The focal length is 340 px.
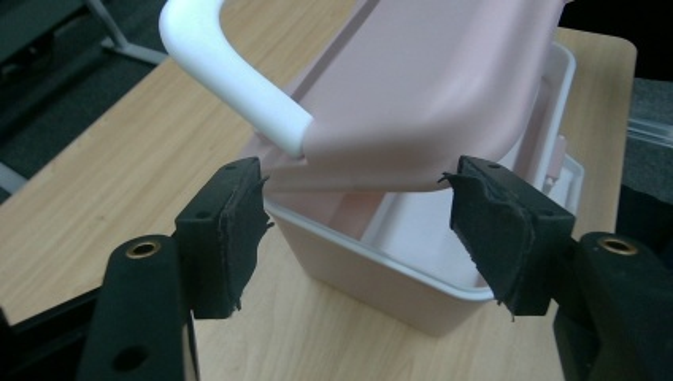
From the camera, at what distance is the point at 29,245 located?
0.36m

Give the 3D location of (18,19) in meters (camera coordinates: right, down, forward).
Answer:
(-1.208, -0.649, 1.307)

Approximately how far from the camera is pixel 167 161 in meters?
0.40

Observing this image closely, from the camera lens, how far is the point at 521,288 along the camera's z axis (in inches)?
3.03

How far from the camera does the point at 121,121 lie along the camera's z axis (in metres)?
0.45

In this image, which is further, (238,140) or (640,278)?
(238,140)

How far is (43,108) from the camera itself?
144.1 centimetres

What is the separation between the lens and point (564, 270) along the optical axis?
7.3 centimetres

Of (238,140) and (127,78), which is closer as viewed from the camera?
(238,140)

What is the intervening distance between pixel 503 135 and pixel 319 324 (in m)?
0.23

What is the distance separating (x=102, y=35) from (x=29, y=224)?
1791mm

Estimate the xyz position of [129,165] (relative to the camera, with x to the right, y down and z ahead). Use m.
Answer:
(-0.243, -0.028, 0.404)

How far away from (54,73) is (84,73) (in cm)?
15.1

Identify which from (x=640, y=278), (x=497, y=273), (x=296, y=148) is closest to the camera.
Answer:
(x=640, y=278)

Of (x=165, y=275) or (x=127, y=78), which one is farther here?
(x=127, y=78)

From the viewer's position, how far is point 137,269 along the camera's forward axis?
65mm

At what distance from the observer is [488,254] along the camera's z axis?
90 mm

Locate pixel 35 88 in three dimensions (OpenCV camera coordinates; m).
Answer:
(-1.336, -0.455, 1.522)

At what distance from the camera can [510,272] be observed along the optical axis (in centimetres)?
7.9

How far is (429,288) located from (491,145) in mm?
95

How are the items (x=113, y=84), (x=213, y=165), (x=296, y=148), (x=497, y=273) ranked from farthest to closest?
(x=113, y=84) → (x=213, y=165) → (x=296, y=148) → (x=497, y=273)

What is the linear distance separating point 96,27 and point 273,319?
6.969ft

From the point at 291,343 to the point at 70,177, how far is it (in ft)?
1.09
